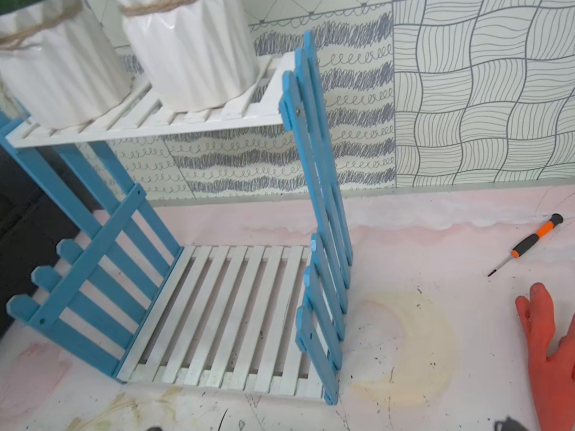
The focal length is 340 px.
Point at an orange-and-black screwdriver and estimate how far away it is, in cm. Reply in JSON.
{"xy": [555, 222], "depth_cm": 47.7}
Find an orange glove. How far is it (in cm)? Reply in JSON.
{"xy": [561, 373], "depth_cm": 33.8}
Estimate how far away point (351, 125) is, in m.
0.544
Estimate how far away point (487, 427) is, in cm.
34.5
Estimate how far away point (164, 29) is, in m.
0.231
